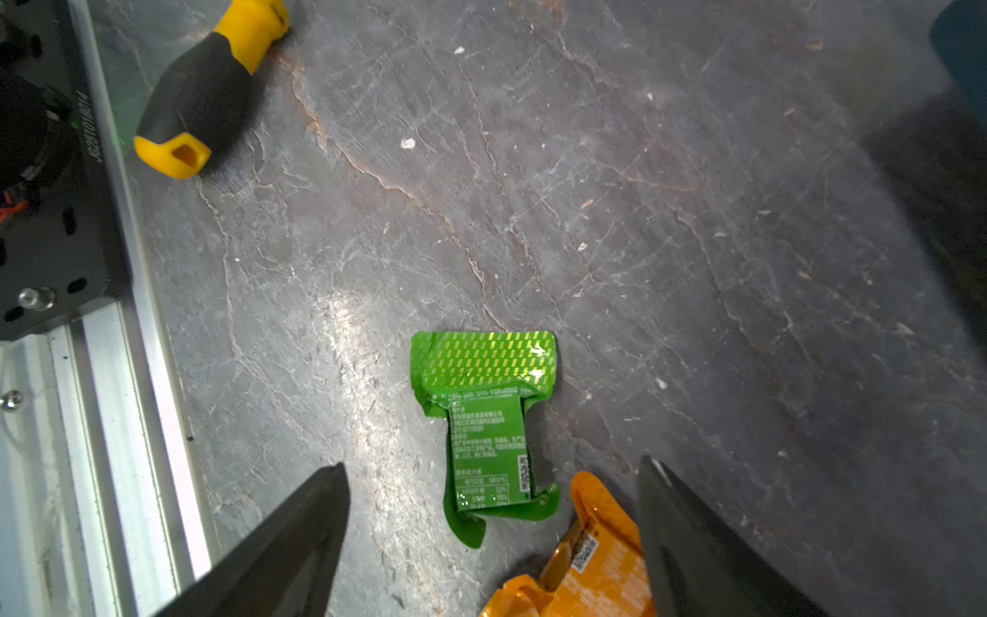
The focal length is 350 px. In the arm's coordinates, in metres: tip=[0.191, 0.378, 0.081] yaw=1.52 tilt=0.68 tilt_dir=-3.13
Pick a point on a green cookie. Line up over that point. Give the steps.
Green cookie: at (486, 444)
Where the gripper would land: (493, 457)
Gap right in the picture: about -0.002 m
Gap up in the picture: about 0.005 m
Picture right, in the arm's axes = (cos(yaw), sin(yaw)) = (cos(1.52), sin(1.52)) = (0.051, 0.999)
Picture up, in the arm's axes = (-sin(yaw), cos(yaw)) = (-0.999, 0.051)
Move = gap right * picture right + gap up * picture up = -0.002 * (0.051, 0.999) + 0.005 * (-0.999, 0.051) = (-0.005, -0.002) m
Goal = tip + move = (0.191, 0.378) + (-0.005, -0.002) = (0.186, 0.376) m
Distance to move = sqrt((-0.005)^2 + (-0.002)^2) = 0.005 m
Lined up before moving (within 0.02 m)? 0.005 < 0.02, so yes
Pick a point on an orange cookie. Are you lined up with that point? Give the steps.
Orange cookie: at (587, 566)
Where the gripper would land: (493, 457)
Gap right in the picture: about 0.038 m
Gap up in the picture: about -0.038 m
Picture right, in the arm's axes = (cos(yaw), sin(yaw)) = (cos(1.52), sin(1.52)) = (0.051, 0.999)
Picture up, in the arm's axes = (-sin(yaw), cos(yaw)) = (-0.999, 0.051)
Move = gap right * picture right + gap up * picture up = 0.038 * (0.051, 0.999) + (-0.038) * (-0.999, 0.051) = (0.040, 0.036) m
Goal = tip + move = (0.191, 0.378) + (0.040, 0.036) = (0.231, 0.414) m
Distance to move = sqrt(0.040^2 + 0.036^2) = 0.054 m
Lined up (within 0.02 m)? 0.054 >= 0.02, so no
